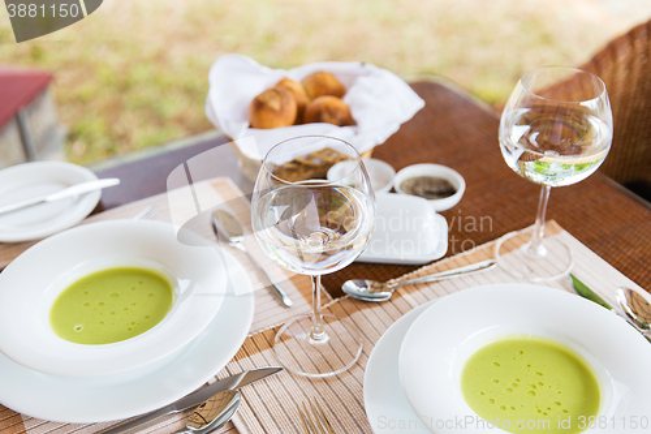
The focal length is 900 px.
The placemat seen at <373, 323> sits 0.86 m from the camera.
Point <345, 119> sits 1.06 m from the camera.
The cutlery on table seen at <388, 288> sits 0.89 m from the camera.
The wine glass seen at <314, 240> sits 0.79 m from the camera.
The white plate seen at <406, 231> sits 0.95 m from the camera.
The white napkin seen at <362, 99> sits 1.07 m from the camera.
